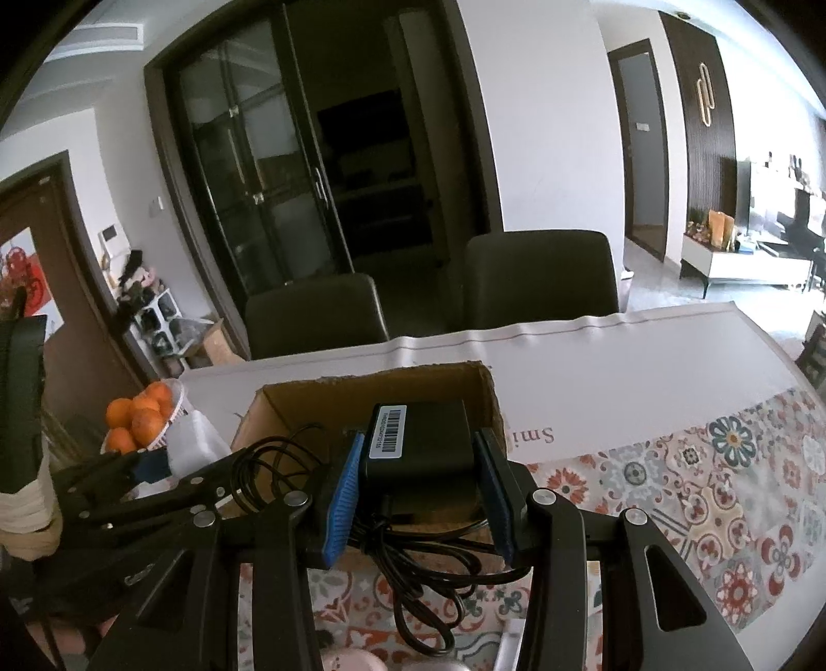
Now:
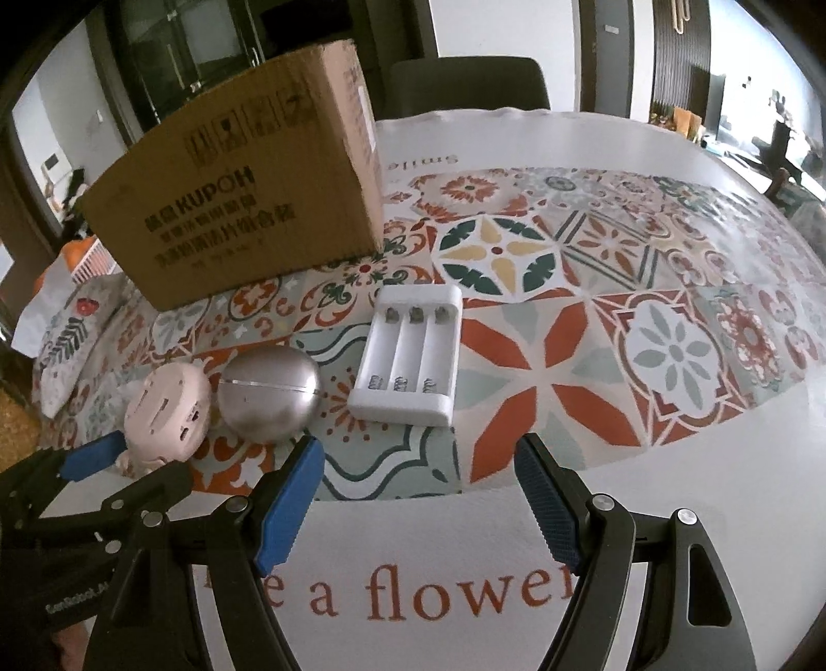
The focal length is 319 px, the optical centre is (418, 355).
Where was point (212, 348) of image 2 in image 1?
[368, 627]
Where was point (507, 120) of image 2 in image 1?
[588, 342]
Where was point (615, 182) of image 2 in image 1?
[678, 453]
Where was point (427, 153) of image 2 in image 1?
[525, 420]
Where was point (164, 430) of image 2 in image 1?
out of view
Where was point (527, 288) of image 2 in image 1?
[595, 604]
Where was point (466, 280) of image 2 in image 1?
hidden
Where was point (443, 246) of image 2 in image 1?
hidden
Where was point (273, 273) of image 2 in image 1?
hidden
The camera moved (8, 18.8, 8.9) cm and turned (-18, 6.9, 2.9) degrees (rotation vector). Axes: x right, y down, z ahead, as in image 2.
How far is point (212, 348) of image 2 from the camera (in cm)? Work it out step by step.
Match in image 1: (368, 627)
Lens distortion: too large to triangulate
Estimated depth: about 19.3 cm
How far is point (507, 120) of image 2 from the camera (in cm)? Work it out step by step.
Match in image 1: (588, 342)
Lens distortion: too large to triangulate
Estimated depth: about 38.5 cm
